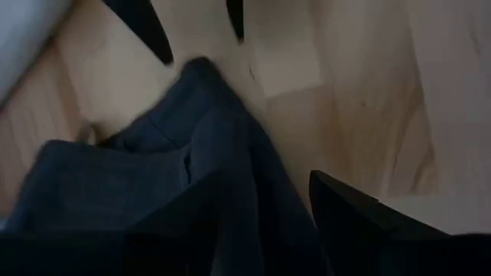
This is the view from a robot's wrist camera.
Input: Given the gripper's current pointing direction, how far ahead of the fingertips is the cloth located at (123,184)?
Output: 75 millimeters
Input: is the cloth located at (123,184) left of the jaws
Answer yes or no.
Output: Yes
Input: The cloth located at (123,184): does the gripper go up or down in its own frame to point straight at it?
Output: Down
